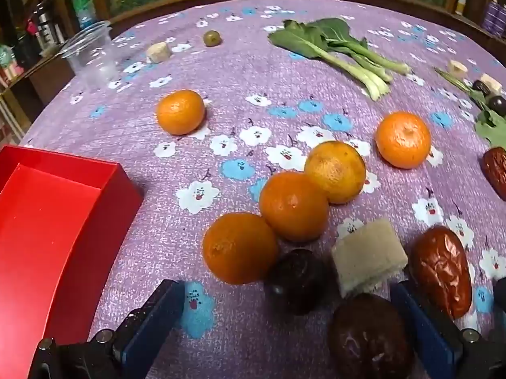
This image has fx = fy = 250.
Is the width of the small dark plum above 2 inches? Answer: no
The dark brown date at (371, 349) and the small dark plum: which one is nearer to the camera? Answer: The closer one is the dark brown date.
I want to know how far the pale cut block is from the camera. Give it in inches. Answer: I'd say 3.6 inches.
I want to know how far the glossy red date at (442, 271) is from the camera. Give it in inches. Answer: The depth is 3.6 inches.
